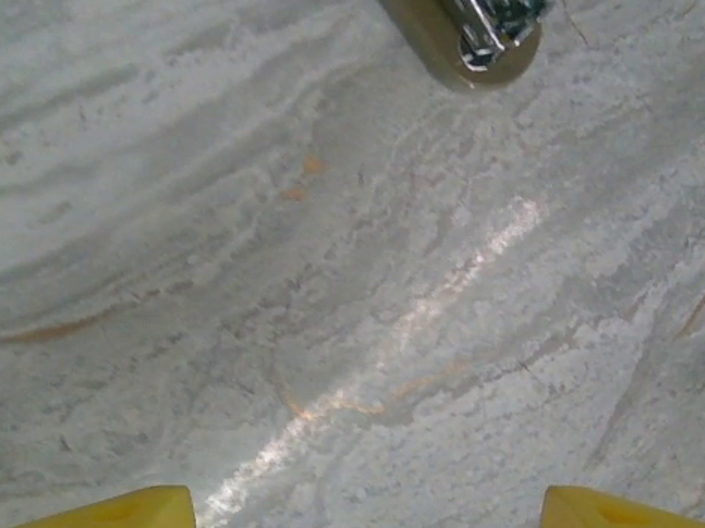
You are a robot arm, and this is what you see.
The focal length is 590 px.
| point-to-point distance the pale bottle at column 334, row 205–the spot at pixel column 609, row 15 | not in frame |
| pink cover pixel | not in view |
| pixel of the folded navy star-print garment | no folded navy star-print garment in view |
| worktop pixel | column 322, row 268 |
